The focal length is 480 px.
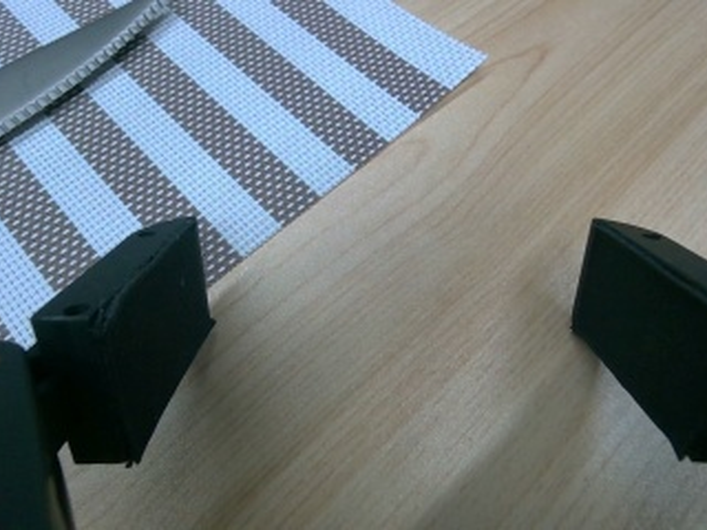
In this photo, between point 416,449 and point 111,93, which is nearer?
point 416,449

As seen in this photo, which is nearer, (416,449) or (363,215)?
(416,449)

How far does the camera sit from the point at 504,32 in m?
0.136

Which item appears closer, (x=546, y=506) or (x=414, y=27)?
(x=546, y=506)

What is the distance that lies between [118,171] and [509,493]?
0.111 metres

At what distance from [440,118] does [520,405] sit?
73 mm

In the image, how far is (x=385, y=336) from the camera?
3.94 inches

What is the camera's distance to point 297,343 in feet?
0.326

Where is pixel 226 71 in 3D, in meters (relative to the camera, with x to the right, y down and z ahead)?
(-0.034, -0.052, 0.128)

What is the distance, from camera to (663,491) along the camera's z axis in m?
0.089

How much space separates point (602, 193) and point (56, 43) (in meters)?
0.146

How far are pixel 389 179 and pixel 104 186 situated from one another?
68mm

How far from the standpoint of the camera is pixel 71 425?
0.064 m

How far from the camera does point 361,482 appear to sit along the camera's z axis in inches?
3.51

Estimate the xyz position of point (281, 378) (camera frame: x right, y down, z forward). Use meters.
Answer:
(-0.014, 0.023, 0.097)

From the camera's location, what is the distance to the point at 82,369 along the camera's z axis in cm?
6.1

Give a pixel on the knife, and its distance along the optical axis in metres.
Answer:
(3, 104), 0.119 metres

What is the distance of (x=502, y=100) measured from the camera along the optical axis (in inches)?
4.96
